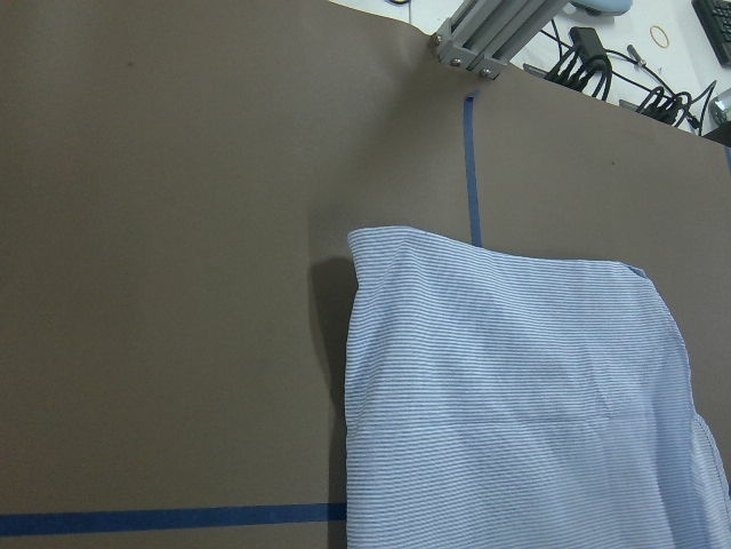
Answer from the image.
Q1. What's the distance from my viewpoint to point (569, 201)? Report lengths in cm. Return JSON.
A1. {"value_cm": 50.4}

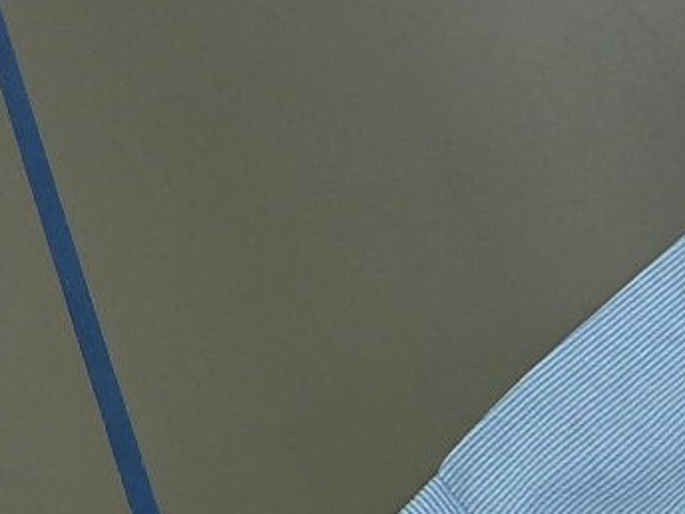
Q2. What's the distance from my viewpoint to point (172, 299)? Report lengths in cm. Return JSON.
A2. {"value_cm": 38.1}

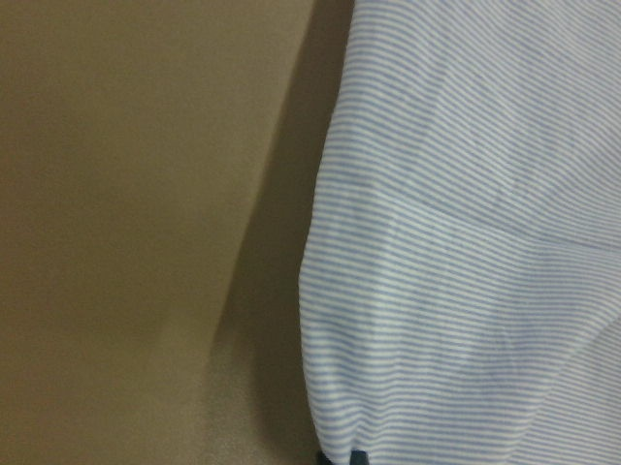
Q3. What's the distance from my viewpoint to point (551, 160)? Report lengths in cm. Return JSON.
A3. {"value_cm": 18.7}

